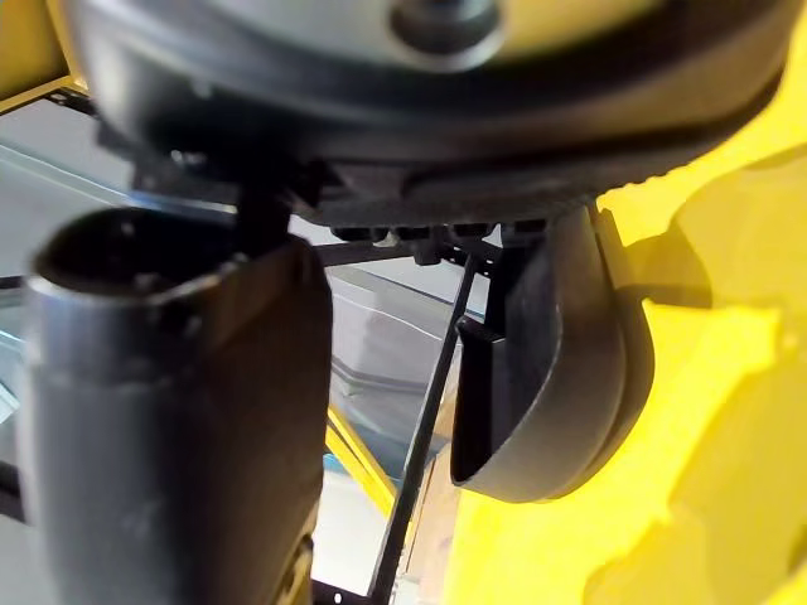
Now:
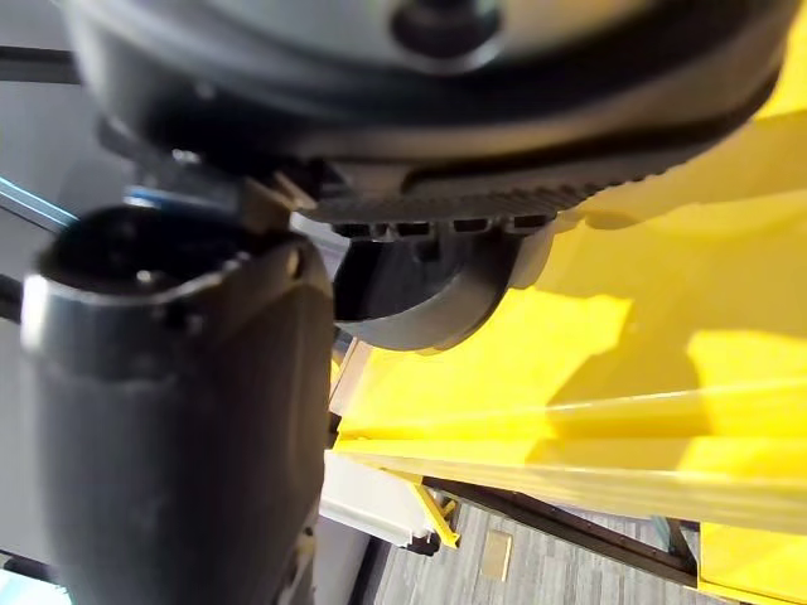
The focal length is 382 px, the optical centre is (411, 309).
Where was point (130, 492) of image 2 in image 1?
on the gripper
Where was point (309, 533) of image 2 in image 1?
on the gripper
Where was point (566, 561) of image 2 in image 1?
out of view
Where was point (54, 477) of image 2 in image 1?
on the gripper
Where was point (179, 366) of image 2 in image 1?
on the gripper
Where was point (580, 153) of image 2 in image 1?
on the gripper
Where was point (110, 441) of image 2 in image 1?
on the gripper
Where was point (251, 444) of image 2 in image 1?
on the gripper
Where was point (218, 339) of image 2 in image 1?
on the gripper
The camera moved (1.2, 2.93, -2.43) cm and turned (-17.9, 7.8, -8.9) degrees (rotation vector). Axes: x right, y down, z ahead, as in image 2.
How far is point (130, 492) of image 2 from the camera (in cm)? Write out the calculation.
Match in image 1: it moves with the camera, so can't triangulate
Depth ≈ 3.9 cm
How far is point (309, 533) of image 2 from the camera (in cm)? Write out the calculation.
Match in image 1: it moves with the camera, so can't triangulate
Depth ≈ 6.9 cm
